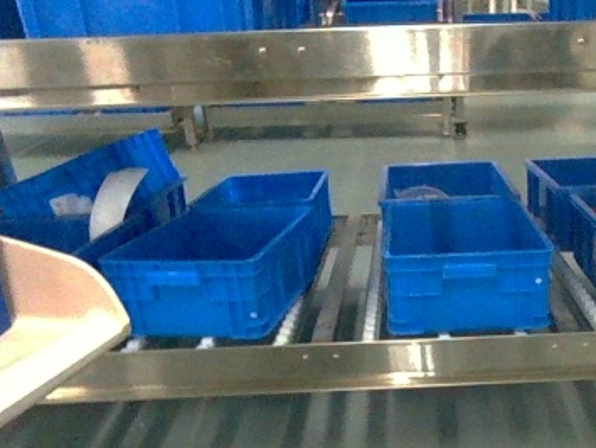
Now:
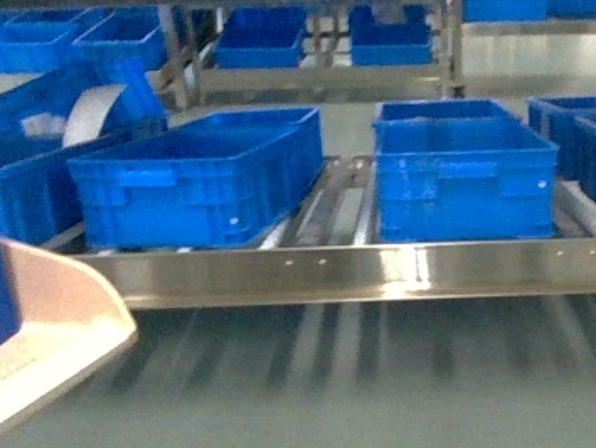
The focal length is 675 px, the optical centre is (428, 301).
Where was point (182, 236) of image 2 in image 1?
[206, 327]
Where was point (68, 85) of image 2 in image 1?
[93, 167]
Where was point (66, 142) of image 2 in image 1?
[93, 225]
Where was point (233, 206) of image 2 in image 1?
[252, 302]
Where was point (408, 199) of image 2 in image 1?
[414, 295]
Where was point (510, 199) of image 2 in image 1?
[509, 289]
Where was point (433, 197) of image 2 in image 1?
[437, 294]
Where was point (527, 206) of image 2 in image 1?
[525, 301]
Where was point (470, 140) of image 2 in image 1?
[471, 212]
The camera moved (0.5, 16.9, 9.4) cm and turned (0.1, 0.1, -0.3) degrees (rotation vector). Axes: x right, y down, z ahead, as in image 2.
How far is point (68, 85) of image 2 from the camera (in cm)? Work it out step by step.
Same point in image 1: (93, 167)
Lens distortion: small
With the camera's turn undone = (93, 167) rotated by (-0.1, -0.1, 0.3) degrees = (92, 166)
Disparity in y = 166 − 85 = 81 px
Pixels from centre = 166 − 301 = -135 px
Depth = (focal length × move down − pixels from centre × move ahead) / disparity = (675 × 16.9 − (-135) × 9.4) / 81 = (11407.5 − (-1269)) / 81 = 12676.5 / 81 = 156.5 cm
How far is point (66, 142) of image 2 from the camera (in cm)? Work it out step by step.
Same point in image 1: (93, 225)
Lens distortion: small
With the camera's turn undone = (93, 225) rotated by (-0.1, -0.1, 0.3) degrees = (92, 224)
Disparity in y = 224 − 142 = 82 px
Pixels from centre = 224 − 301 = -77 px
Depth = (focal length × move down − pixels from centre × move ahead) / disparity = (675 × 16.9 − (-77) × 9.4) / 82 = (11407.5 − (-723.8)) / 82 = 12131.3 / 82 = 147.9 cm
